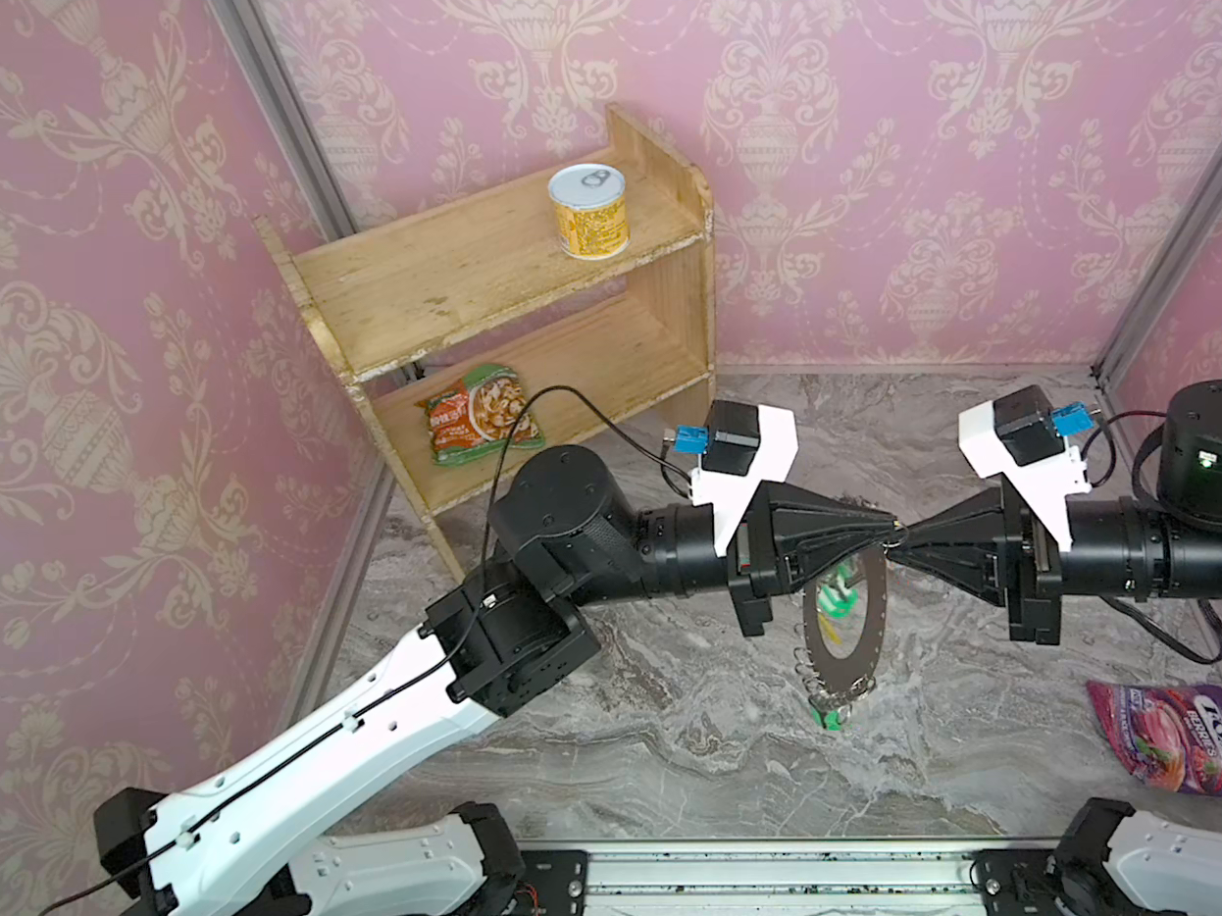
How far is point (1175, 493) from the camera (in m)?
0.382
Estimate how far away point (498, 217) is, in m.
0.792
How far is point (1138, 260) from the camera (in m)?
1.104
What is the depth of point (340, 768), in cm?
40.3
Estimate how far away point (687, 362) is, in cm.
94.8
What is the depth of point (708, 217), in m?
0.771
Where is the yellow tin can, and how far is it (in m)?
(590, 203), 0.701 m
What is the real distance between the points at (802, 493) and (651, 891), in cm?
55.0
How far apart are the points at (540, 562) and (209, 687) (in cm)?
63.7
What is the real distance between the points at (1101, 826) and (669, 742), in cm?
44.5
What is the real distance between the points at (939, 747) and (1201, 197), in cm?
81.6
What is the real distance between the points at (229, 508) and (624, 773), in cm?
54.1
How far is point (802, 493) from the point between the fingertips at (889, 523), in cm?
5.8
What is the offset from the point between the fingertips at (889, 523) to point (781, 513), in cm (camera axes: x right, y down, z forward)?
-6.9, -0.8, -2.0
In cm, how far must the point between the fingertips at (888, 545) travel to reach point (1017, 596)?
8.3
